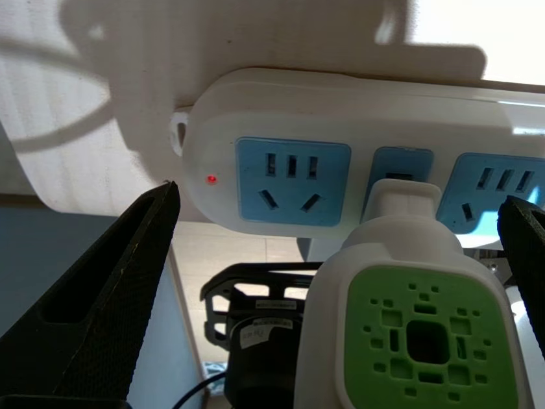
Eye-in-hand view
The surface at (305, 186) appears at a camera distance of 13 centimeters.
Looking through the camera, the small red lamp at (210, 179) is about 13 centimeters away.
From the lens, the surface at (491, 91) is about 13 centimeters away.
